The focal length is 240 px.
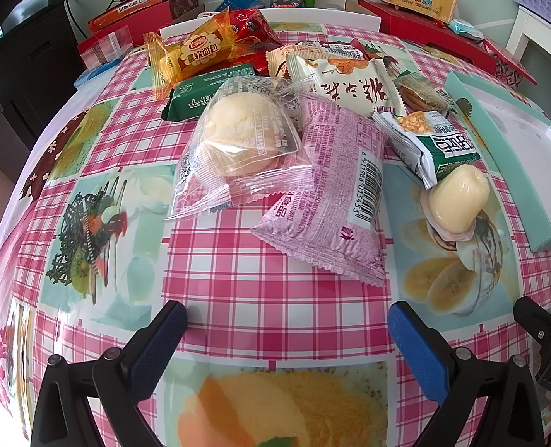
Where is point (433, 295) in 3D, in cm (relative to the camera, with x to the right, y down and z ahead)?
(8.8, 4.0, 10.7)

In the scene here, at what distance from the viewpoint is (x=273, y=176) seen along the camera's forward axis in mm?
106

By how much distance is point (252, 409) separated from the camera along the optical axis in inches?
3.39

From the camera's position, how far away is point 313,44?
0.654 ft

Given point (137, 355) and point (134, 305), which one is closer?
point (137, 355)

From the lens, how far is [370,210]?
0.100 m

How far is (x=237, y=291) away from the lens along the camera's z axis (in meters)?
0.115

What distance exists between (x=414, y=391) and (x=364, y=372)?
0.033m

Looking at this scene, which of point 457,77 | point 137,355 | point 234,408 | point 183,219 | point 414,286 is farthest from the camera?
point 457,77

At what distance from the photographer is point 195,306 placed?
112 millimetres

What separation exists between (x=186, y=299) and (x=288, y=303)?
0.053 meters

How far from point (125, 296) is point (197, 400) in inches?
2.78

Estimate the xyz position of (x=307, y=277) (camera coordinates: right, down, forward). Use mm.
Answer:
(16, 27, 116)

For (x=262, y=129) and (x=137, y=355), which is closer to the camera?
(x=137, y=355)

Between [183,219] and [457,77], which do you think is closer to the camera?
[183,219]

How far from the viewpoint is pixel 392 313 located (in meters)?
0.098

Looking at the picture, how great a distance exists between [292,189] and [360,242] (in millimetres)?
38

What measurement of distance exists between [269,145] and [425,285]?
0.366ft

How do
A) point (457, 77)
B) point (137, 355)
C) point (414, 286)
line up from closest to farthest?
point (137, 355) < point (414, 286) < point (457, 77)

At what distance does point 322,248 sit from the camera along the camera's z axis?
0.103 metres

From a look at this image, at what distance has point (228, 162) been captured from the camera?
0.354 feet

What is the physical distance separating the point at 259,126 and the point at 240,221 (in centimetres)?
5.2

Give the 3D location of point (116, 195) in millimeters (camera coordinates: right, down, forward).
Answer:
(-118, -22, 147)
